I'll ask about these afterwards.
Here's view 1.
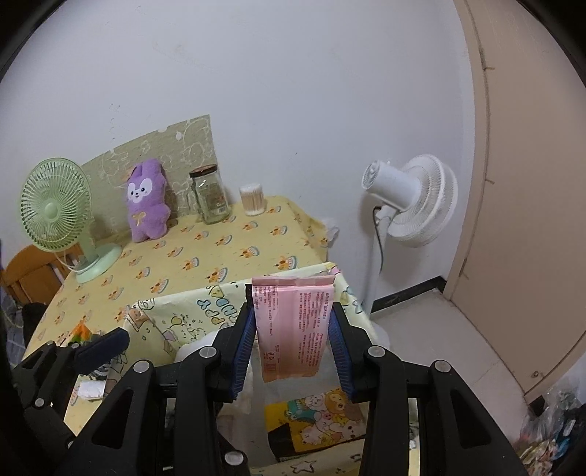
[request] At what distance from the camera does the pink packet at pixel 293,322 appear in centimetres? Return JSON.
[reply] {"value_cm": 11.1}
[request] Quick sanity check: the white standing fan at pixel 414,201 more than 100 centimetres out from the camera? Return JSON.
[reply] {"value": false}
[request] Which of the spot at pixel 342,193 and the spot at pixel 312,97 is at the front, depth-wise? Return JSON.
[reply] {"value": "spot at pixel 312,97"}
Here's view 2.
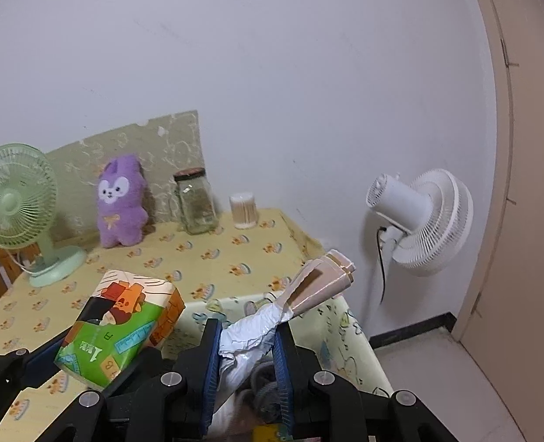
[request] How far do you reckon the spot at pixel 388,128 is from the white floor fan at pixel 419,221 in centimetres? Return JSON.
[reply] {"value_cm": 28.8}
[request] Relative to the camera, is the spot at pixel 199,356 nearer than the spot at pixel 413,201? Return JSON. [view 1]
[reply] {"value": true}
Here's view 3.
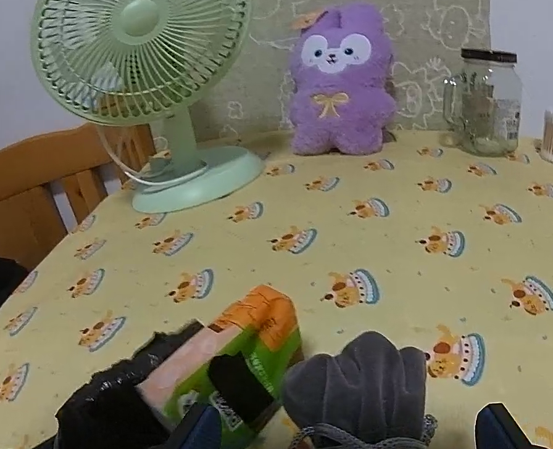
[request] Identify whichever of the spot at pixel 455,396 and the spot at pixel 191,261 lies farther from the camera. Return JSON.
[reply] {"value": "spot at pixel 191,261"}
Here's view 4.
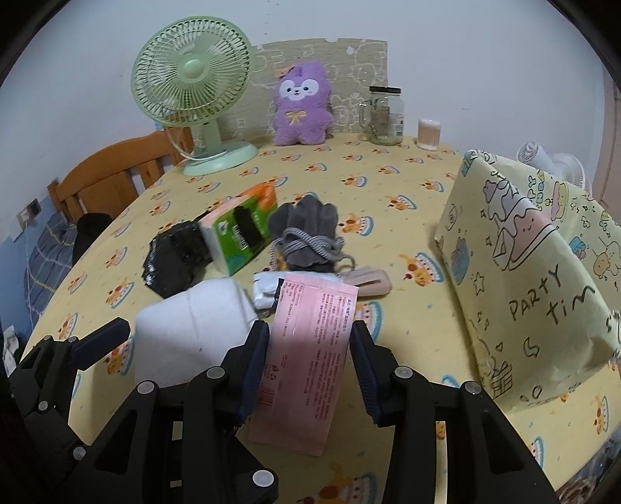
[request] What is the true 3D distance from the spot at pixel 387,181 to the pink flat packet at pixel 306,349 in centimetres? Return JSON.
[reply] {"value_cm": 28.7}
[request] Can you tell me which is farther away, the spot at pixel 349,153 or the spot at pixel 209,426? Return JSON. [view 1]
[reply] {"value": "spot at pixel 349,153"}
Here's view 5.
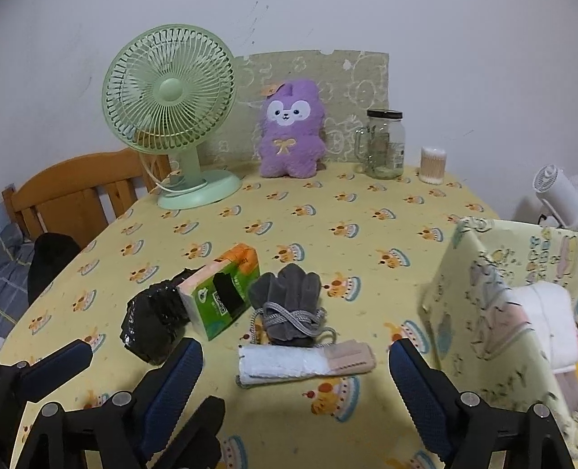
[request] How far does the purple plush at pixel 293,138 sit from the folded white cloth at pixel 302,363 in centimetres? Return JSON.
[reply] {"value_cm": 45.8}
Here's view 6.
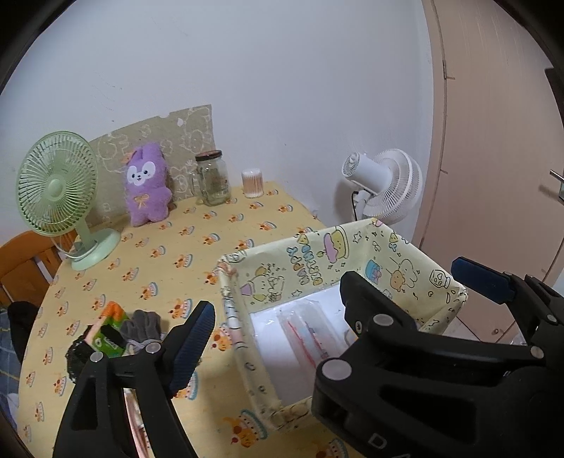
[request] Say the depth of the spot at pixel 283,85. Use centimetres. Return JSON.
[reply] {"value_cm": 54.9}
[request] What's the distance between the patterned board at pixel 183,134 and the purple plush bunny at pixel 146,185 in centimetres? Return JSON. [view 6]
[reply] {"value_cm": 19.0}
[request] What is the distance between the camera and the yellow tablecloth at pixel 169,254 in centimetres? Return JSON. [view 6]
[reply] {"value_cm": 38.6}
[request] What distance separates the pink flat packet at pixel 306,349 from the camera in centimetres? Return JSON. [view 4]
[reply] {"value_cm": 11.0}
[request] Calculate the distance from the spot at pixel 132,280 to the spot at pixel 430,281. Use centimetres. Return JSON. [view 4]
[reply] {"value_cm": 28.8}
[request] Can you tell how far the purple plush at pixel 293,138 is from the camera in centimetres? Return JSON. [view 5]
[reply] {"value_cm": 53.1}
